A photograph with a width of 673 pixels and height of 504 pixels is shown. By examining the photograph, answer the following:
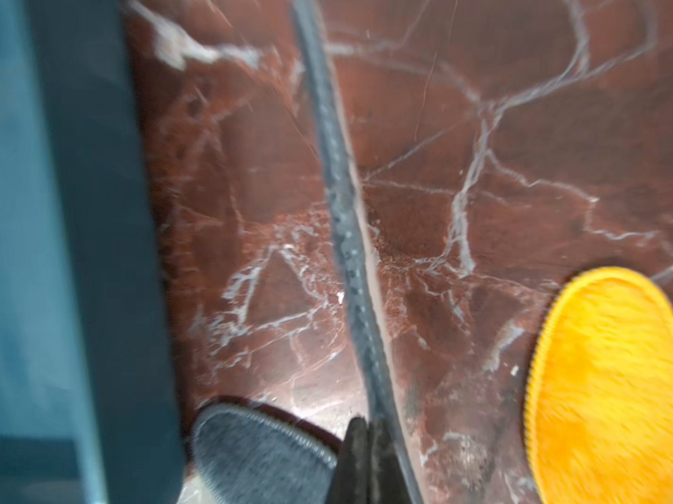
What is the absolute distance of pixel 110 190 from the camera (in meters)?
0.158

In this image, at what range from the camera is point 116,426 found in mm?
148

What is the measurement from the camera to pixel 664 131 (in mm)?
137

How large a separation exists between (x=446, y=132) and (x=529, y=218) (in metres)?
0.060

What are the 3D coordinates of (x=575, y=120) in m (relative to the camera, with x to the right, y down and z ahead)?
(0.119, -0.061, 0.145)

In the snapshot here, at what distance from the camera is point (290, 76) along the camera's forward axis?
0.175 m

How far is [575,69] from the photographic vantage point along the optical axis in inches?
5.64

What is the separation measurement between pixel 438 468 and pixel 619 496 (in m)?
0.090

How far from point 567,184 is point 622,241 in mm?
38

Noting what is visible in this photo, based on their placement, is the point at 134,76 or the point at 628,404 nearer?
the point at 628,404

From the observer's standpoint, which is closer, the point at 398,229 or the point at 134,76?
the point at 398,229

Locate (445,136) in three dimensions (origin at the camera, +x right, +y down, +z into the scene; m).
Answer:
(0.058, -0.056, 0.160)

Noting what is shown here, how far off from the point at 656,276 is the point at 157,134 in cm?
28.0

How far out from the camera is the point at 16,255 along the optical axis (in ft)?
0.727

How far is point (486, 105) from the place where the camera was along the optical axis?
0.506ft

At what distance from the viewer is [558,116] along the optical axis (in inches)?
5.78

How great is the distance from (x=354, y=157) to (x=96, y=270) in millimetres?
128

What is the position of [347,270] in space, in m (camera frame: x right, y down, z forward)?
(0.007, 0.010, 0.179)

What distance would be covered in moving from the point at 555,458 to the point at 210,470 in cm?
20.0

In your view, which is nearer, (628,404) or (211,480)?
(628,404)

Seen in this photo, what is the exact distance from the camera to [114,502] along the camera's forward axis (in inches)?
5.62
